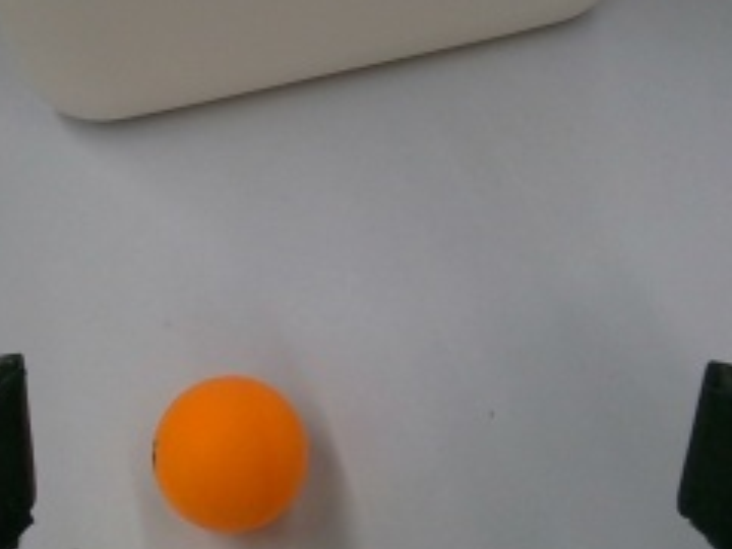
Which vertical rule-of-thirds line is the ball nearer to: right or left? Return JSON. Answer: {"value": "left"}
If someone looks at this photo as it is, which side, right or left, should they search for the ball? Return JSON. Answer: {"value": "left"}
